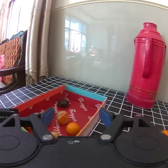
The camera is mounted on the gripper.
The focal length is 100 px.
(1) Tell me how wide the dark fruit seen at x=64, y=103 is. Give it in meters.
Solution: 0.04 m.
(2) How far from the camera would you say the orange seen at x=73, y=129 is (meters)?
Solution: 0.20 m.
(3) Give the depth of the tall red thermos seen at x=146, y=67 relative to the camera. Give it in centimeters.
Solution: 27 cm.
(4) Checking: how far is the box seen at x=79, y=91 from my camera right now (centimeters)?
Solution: 35 cm.
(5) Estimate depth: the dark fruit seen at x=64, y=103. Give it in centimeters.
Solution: 32 cm.
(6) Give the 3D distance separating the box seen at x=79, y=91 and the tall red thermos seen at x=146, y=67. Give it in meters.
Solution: 0.25 m.
